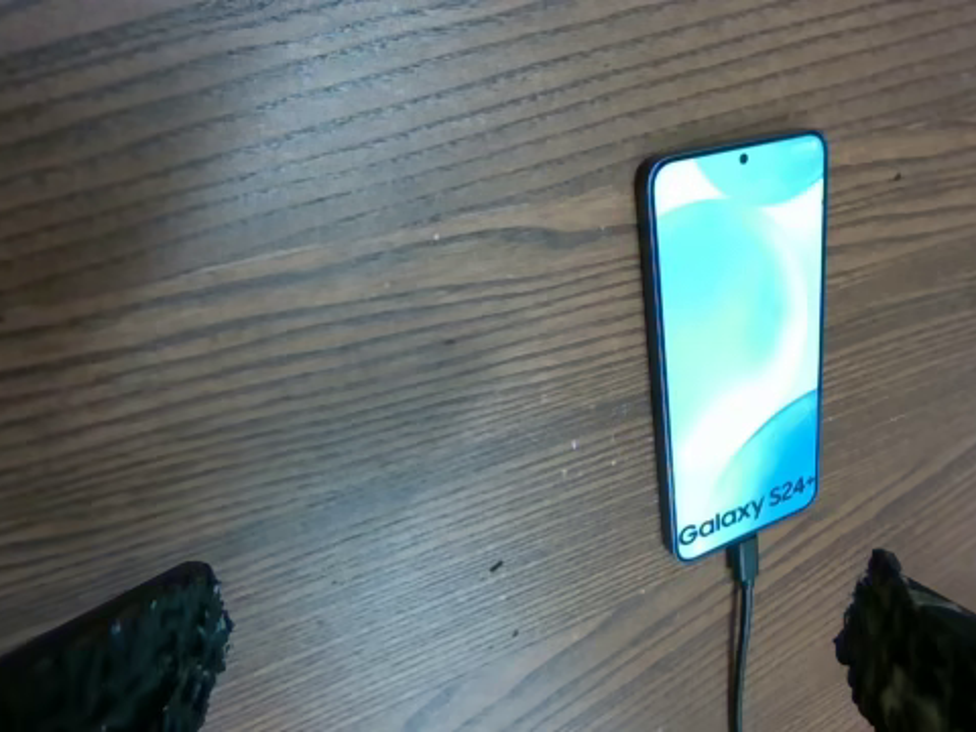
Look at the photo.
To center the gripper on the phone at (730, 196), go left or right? Right.
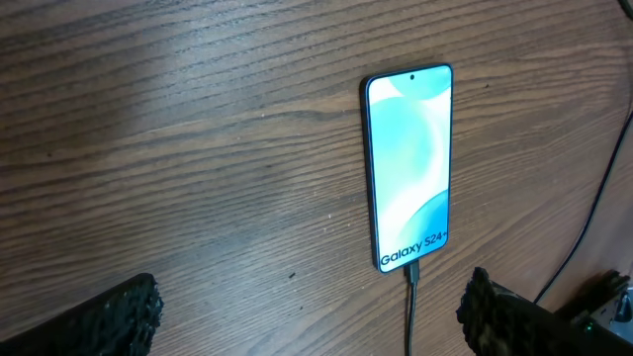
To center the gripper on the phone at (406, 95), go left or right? Right.
